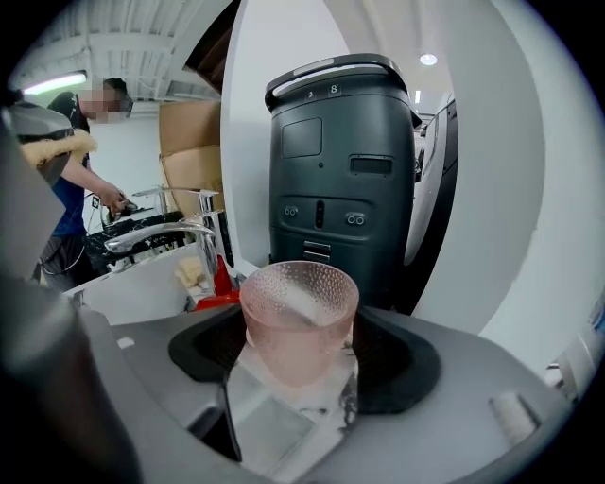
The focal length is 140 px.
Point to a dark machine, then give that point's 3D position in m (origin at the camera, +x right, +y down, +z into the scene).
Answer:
[339, 170], at (0.123, -0.207, 0.407)

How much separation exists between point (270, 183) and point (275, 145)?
6.51 inches

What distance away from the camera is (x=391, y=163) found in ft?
1.113

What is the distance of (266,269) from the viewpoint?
0.101 meters

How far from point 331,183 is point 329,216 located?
0.108 meters

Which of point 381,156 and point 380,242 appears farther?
point 380,242

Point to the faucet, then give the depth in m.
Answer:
(206, 249), 0.164 m

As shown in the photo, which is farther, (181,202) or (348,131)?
(181,202)

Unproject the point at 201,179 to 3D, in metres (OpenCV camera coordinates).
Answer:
(-0.573, -0.343, 0.706)

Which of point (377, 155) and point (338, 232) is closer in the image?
point (377, 155)

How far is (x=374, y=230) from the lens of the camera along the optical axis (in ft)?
1.351

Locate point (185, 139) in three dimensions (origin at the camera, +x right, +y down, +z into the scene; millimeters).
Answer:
(-607, -524, 546)

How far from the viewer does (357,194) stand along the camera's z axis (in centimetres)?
40.4

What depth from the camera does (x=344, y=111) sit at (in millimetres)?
340

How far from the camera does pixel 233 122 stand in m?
0.540

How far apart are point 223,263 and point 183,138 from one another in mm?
829

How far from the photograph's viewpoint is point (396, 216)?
38.7cm

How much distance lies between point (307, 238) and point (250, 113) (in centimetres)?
72.1

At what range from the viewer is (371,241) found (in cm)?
42.5

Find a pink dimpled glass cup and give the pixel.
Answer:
(297, 319)
